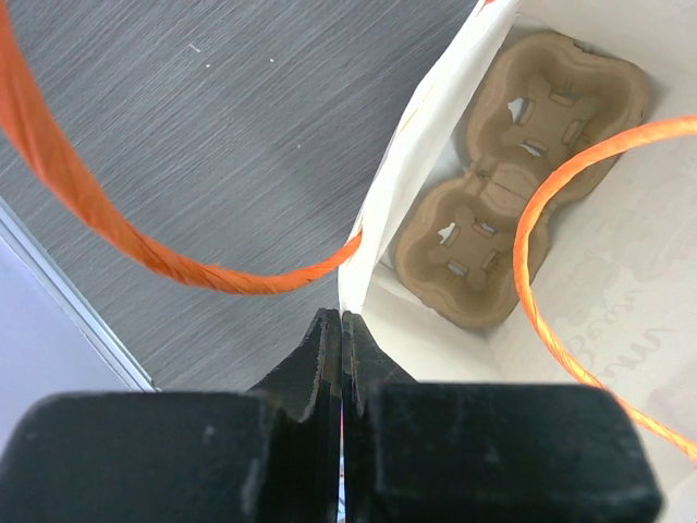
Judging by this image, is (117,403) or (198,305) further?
(198,305)

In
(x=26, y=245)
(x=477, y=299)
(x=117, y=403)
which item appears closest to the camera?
(x=117, y=403)

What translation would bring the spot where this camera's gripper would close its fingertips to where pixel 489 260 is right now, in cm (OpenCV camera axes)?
(9.0, -2.0, 11.5)

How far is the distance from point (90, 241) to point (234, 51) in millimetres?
227

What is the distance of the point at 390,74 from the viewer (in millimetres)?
350

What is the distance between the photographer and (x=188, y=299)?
0.417 m

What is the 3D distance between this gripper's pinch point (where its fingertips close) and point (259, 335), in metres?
0.289

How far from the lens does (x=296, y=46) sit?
351 mm

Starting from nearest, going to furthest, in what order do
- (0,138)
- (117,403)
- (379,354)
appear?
(117,403) < (379,354) < (0,138)

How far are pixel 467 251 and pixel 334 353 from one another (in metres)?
0.184

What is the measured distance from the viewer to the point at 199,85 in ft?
1.201

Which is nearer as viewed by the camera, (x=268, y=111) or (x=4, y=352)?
(x=268, y=111)

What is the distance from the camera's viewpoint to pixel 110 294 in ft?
1.394

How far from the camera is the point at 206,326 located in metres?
0.423

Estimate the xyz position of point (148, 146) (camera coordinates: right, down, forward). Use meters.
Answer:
(-0.181, -0.106, 0.384)

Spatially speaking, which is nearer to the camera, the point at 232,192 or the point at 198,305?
the point at 232,192

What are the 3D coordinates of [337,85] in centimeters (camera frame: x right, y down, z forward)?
(-1.0, -14.9, 35.6)

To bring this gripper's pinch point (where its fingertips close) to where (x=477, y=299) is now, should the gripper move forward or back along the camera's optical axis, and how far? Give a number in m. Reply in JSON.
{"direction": "forward", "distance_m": 0.122}

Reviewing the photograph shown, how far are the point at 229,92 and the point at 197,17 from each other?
6.3 centimetres

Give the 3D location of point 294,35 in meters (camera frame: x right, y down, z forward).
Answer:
(-0.045, -0.188, 0.349)

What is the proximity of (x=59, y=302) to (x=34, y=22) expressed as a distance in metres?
0.260

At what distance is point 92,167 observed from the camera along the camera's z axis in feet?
1.291

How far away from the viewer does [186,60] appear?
0.362 metres

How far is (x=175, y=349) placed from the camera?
433 mm

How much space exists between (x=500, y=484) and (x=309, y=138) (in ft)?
1.192

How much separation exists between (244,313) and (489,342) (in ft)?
0.777

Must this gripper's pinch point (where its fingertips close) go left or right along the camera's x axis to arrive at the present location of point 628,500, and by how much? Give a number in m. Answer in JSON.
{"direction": "right", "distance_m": 0.023}
